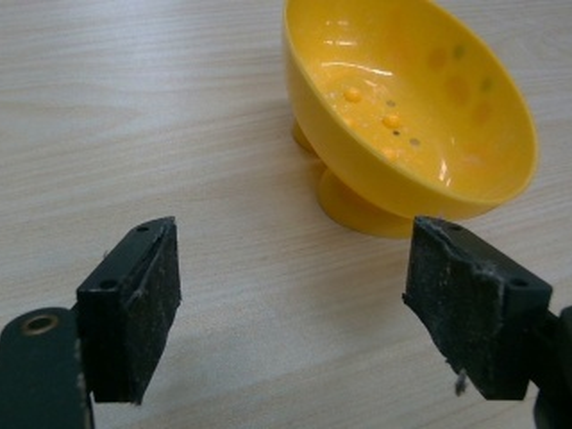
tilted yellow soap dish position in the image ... column 412, row 108
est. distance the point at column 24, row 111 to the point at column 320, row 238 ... 0.147 m.
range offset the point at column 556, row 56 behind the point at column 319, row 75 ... 0.105 m.
